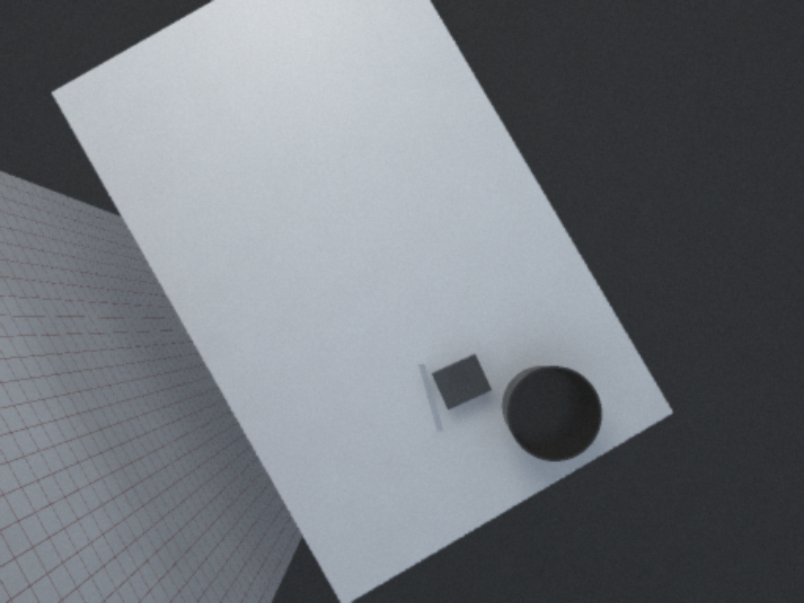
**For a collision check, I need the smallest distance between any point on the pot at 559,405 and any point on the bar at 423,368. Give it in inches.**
3.6

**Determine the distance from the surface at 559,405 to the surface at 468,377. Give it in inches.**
5.7

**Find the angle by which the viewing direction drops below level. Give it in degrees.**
88

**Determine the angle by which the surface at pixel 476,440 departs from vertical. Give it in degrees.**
90

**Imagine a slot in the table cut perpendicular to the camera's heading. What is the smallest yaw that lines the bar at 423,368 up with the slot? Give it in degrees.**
74

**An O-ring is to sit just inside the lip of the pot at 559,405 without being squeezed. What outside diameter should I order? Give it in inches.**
4.9

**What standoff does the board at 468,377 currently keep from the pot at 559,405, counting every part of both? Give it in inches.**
0.8

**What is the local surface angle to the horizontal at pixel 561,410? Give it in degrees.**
0

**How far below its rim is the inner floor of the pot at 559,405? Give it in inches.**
2.9

